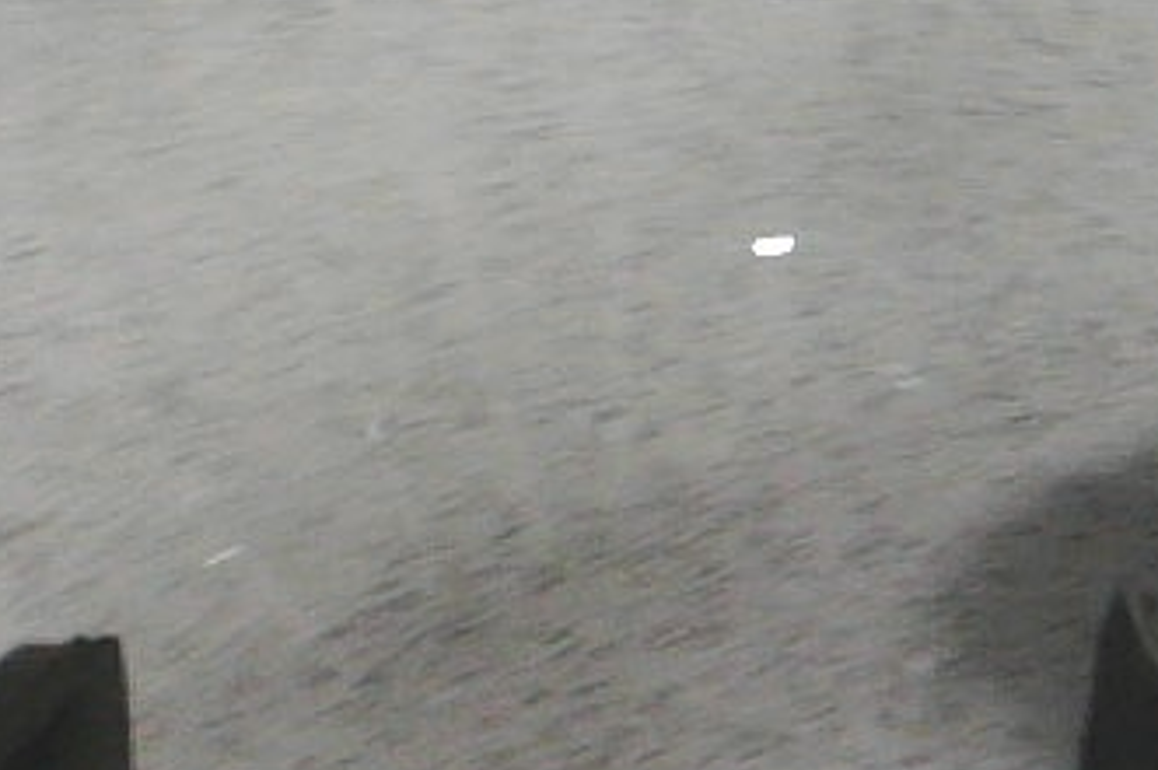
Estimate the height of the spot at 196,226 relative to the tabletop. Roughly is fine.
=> Approximately 0 mm.
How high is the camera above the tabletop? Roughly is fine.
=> Approximately 344 mm.
